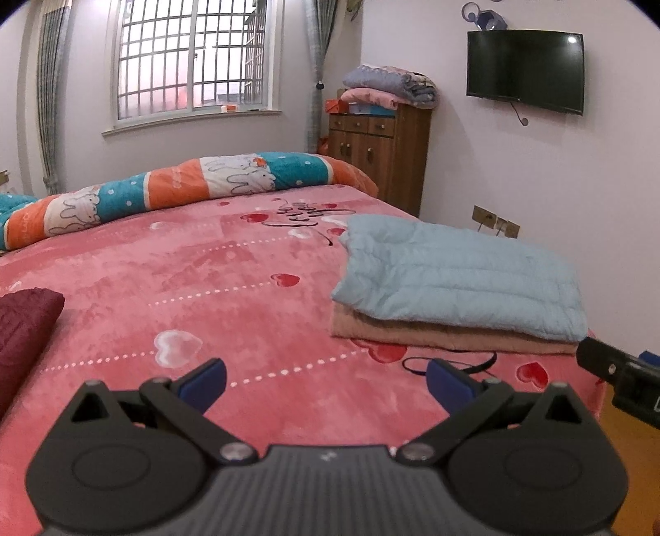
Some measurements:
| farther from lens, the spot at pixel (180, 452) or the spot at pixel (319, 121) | spot at pixel (319, 121) |
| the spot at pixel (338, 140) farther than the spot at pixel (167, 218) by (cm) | 123 |
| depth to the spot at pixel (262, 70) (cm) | 200 |
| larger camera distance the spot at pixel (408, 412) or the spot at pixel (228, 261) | spot at pixel (228, 261) |
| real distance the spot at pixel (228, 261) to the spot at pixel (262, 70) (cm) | 223 |
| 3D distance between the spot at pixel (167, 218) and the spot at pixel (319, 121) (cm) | 182 |
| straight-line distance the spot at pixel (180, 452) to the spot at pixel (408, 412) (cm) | 31 |
